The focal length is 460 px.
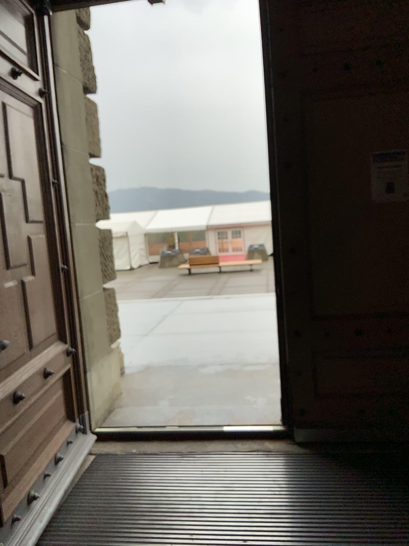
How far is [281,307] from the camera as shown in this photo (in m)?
2.92

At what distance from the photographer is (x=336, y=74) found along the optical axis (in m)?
2.69

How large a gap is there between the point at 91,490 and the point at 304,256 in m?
1.83

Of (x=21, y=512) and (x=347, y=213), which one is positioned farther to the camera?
(x=347, y=213)

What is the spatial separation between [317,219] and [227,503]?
5.48ft

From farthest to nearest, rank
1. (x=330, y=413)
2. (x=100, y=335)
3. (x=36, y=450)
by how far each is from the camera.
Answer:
(x=100, y=335) > (x=330, y=413) > (x=36, y=450)

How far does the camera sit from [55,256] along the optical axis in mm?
2756

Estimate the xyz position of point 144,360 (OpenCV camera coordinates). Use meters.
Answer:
(-0.64, 0.94, 4.84)

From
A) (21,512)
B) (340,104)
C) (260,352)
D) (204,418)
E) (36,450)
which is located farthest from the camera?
(260,352)

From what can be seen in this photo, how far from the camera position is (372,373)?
2.85 m

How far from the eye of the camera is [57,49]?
2.90 m

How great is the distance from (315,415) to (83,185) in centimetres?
221

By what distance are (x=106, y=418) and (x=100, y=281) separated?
103 cm

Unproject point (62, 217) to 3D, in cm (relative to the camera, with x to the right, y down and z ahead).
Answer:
(-90, -34, 286)

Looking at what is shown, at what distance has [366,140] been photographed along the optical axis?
8.86ft

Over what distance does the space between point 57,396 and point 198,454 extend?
940mm

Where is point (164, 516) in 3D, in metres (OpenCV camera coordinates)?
(-0.21, 1.22, 2.28)

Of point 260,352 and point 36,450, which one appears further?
point 260,352

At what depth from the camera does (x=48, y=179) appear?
270 centimetres

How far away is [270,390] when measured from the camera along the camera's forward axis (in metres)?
3.72

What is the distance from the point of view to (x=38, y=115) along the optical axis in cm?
260

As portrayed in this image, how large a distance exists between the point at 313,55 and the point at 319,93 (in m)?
0.22

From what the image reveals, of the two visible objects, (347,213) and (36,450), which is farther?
(347,213)
